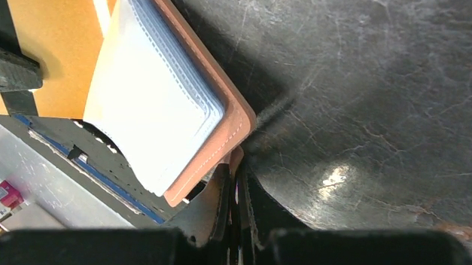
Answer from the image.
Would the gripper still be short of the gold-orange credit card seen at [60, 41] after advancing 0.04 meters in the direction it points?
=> no
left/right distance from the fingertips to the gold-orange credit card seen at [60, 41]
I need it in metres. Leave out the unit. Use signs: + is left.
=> 0.068
